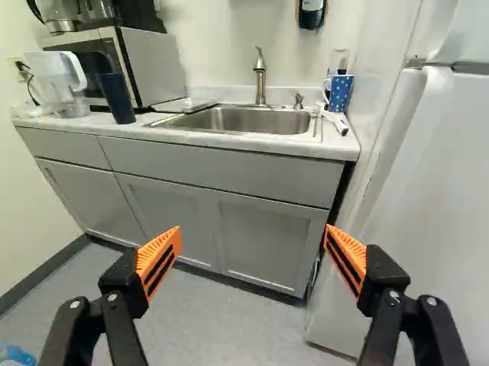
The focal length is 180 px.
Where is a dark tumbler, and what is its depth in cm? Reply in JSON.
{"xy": [111, 83], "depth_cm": 59.6}
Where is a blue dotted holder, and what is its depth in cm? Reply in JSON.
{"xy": [341, 83], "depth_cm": 73.5}
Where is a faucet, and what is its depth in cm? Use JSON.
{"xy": [260, 69], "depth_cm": 83.6}
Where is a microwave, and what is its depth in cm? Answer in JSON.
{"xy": [145, 56], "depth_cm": 79.8}
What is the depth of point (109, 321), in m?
0.091
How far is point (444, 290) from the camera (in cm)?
42.5
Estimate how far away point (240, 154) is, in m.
0.559
